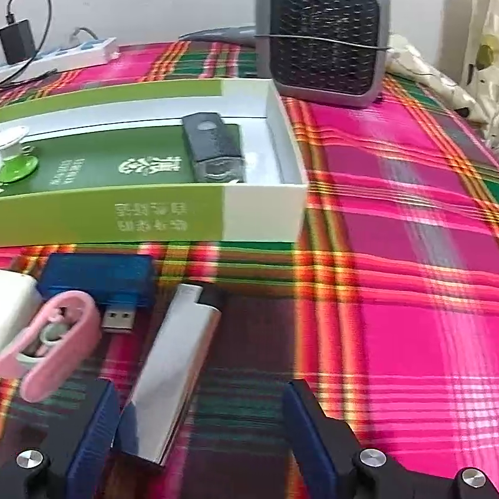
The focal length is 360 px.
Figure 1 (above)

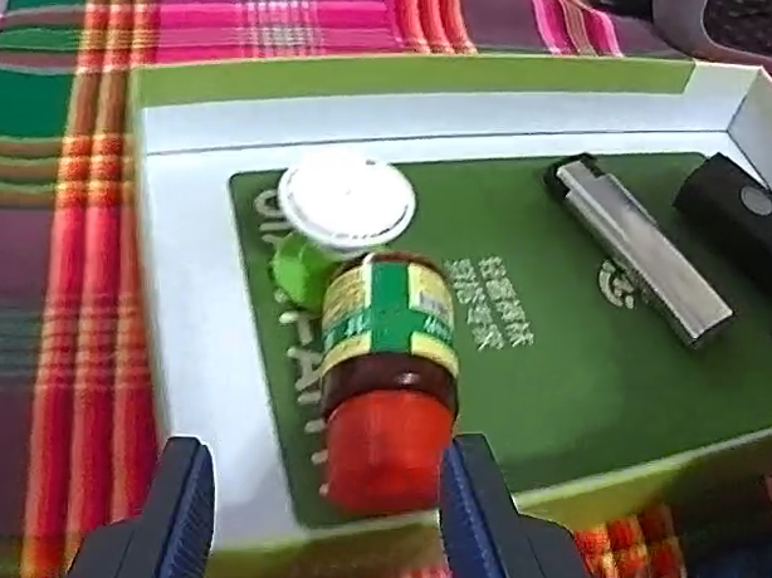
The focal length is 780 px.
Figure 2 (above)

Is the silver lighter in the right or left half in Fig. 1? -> left
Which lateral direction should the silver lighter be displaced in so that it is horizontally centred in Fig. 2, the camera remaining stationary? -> left
